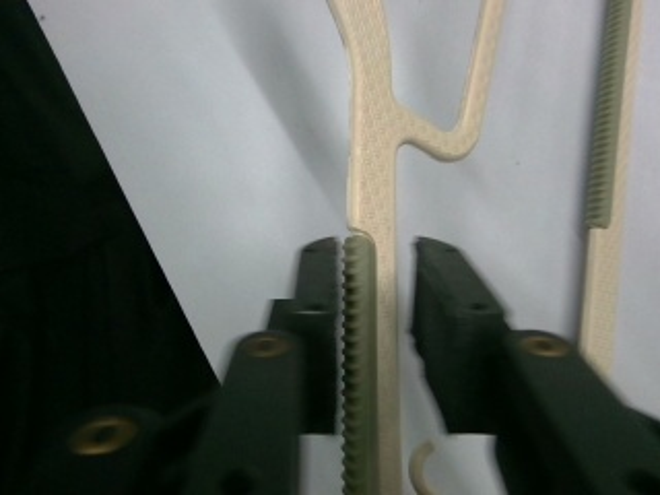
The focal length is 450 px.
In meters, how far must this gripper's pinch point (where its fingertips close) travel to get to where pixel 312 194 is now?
0.032

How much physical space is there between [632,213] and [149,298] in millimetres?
184

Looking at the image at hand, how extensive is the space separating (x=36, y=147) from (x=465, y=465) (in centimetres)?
21.1

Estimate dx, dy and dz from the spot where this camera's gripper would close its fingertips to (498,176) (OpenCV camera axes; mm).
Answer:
(39, -27, 19)

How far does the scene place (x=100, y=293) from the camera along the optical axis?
0.198m

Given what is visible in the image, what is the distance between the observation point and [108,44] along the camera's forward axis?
0.455 feet

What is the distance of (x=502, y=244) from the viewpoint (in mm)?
127

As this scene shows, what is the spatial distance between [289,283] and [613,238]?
93mm

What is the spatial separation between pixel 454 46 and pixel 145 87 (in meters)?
0.096

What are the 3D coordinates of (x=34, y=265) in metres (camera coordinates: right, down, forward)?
(-0.124, 0.007, 0.188)

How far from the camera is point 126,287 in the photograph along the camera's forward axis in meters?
0.200

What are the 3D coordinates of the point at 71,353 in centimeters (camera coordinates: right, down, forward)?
(-10.8, 4.4, 18.8)

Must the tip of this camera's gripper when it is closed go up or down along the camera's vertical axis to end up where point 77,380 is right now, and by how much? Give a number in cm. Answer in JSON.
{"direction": "down", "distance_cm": 4.9}

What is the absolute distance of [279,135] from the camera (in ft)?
0.436

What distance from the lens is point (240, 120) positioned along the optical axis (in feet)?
0.439

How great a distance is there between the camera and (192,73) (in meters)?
0.137

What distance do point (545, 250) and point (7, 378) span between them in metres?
0.196

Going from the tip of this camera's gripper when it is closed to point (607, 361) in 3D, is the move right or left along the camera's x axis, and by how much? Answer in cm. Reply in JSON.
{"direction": "right", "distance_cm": 6.4}

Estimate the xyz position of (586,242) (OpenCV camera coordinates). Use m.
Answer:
(0.073, -0.002, 0.126)

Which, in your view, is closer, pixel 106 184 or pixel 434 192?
pixel 434 192

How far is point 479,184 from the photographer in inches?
5.13

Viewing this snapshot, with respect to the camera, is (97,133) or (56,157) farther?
(56,157)

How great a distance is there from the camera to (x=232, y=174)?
0.130 meters

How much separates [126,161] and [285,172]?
0.046 metres
